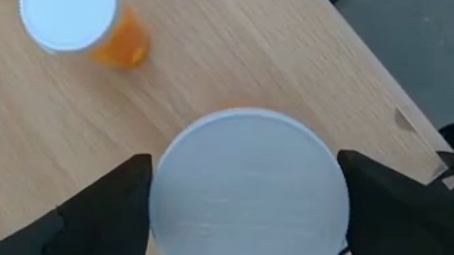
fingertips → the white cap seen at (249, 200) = 1.5cm
